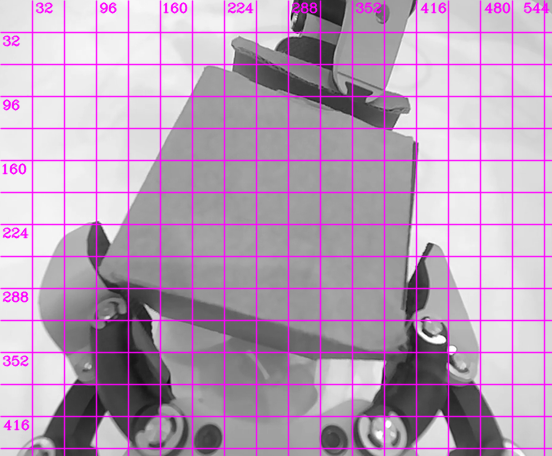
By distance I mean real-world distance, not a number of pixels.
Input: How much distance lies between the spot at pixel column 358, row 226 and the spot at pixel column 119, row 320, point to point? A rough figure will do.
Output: 7 cm
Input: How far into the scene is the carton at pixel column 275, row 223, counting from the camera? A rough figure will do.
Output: 8 cm
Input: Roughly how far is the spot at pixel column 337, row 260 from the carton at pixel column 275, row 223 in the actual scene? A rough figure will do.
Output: 2 cm
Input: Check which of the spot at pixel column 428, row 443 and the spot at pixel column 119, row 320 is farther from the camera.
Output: the spot at pixel column 428, row 443
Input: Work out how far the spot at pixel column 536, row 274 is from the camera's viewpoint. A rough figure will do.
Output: 19 cm
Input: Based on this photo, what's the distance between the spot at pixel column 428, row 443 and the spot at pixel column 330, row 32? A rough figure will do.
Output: 21 cm
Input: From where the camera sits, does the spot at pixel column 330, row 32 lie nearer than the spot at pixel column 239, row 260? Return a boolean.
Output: false
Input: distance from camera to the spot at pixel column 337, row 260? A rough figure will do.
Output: 8 cm
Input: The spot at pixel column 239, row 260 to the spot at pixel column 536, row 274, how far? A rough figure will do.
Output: 22 cm
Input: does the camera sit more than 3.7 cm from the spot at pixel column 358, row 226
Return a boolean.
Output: true
